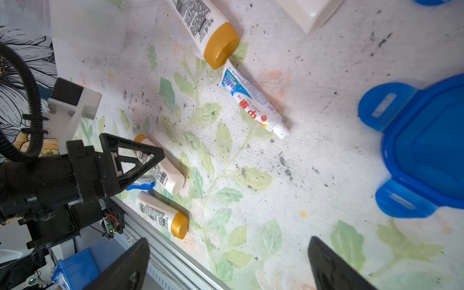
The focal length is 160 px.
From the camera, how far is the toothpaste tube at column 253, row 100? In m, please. 0.176
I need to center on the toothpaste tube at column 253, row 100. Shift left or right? right
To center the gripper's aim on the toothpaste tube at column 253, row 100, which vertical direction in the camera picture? up
